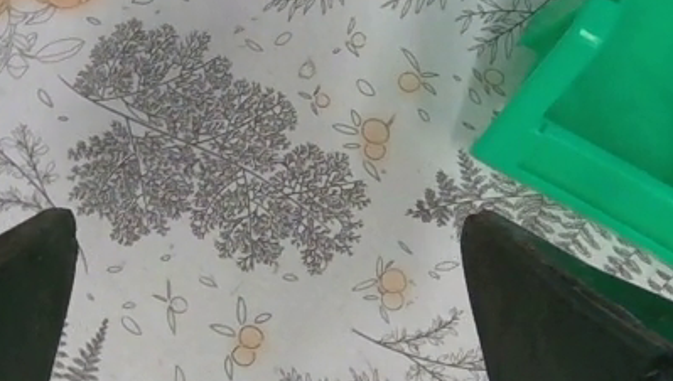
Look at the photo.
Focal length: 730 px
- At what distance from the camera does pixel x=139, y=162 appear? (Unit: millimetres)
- 288 millimetres
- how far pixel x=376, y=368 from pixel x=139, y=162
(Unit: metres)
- 0.125 metres
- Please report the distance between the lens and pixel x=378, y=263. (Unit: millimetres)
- 295 millimetres
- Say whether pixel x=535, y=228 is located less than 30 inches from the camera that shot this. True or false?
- true
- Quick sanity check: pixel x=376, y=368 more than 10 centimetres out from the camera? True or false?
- true
